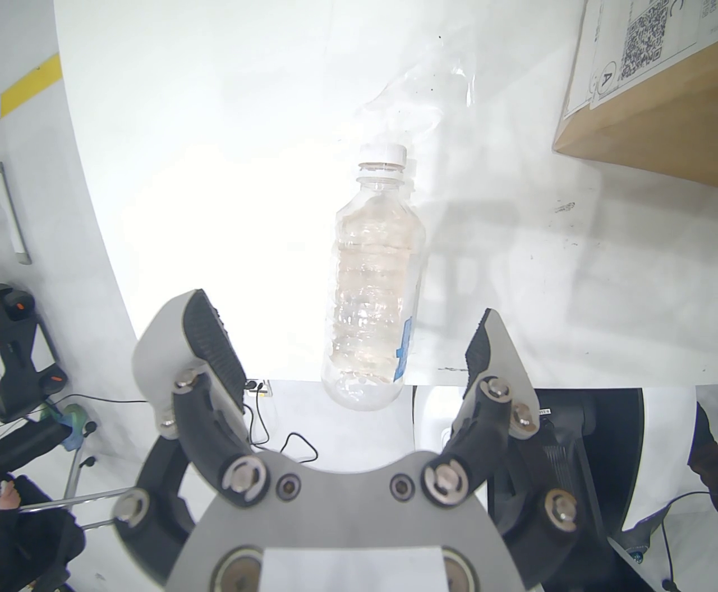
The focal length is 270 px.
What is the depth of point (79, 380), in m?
1.363
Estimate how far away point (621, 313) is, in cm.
19.2
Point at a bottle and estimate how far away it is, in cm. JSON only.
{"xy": [380, 233], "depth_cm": 17.6}
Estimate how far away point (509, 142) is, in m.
0.178
